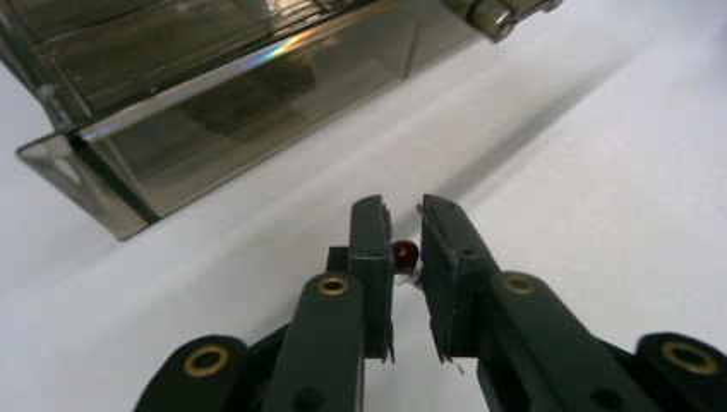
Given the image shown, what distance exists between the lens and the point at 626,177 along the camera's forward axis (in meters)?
0.179

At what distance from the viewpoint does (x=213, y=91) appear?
0.063 meters

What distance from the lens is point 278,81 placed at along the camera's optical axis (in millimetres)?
72

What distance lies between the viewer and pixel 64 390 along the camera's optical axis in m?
0.120

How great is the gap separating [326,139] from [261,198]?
0.141ft

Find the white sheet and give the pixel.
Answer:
(618, 172)

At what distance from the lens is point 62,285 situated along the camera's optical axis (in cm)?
13.7

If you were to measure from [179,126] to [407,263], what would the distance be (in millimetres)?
56

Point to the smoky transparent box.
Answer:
(213, 95)

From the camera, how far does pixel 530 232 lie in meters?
0.161

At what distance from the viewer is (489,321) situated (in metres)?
0.071

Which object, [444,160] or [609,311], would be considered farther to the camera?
[444,160]

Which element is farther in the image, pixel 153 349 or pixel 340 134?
pixel 340 134

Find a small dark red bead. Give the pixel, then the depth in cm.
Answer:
[405, 251], 8.8 cm

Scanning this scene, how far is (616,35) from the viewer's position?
0.238m

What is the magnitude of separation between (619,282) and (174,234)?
18.3 cm

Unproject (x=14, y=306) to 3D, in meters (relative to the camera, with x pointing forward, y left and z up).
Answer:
(0.132, 0.125, -0.036)

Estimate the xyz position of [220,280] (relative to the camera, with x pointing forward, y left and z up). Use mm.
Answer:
(142, 55, -28)

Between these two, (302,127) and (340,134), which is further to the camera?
(340,134)

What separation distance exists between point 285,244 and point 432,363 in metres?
0.072
